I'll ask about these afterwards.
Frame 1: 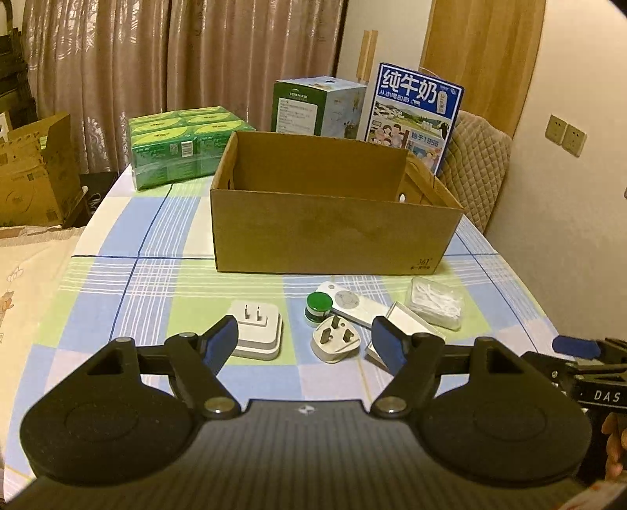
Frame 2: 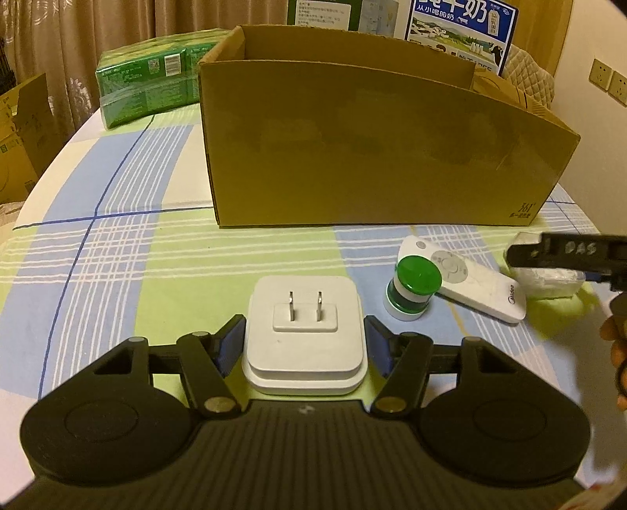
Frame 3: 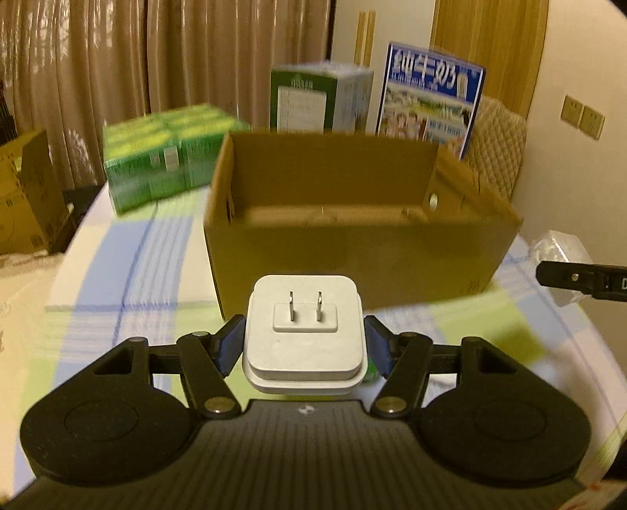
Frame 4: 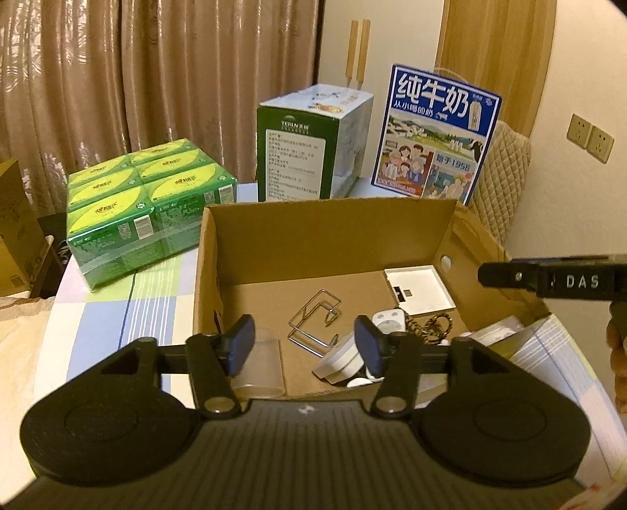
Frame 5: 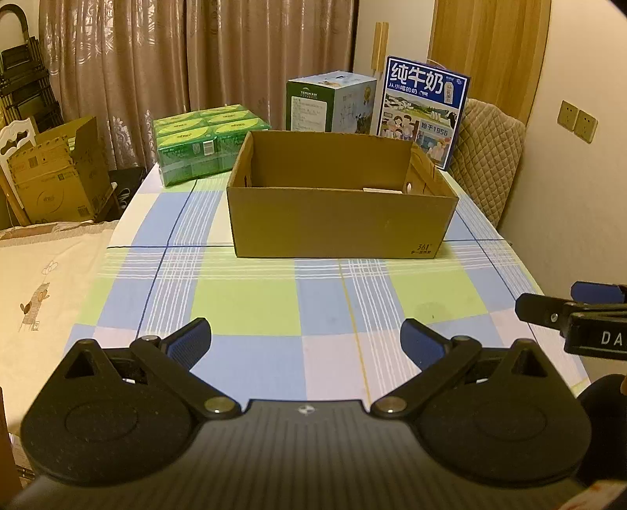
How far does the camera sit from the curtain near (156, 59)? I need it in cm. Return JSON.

{"result_cm": 117.3}

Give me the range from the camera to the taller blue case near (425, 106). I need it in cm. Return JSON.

{"result_cm": 66.0}

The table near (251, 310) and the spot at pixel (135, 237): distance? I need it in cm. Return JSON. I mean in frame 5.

{"result_cm": 28.0}

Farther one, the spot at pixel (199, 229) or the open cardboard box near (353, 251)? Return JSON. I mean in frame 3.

{"result": "spot at pixel (199, 229)"}

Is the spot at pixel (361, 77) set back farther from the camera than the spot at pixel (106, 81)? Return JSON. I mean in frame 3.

{"result": false}

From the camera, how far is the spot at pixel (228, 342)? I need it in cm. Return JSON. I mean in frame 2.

{"result_cm": 11.2}

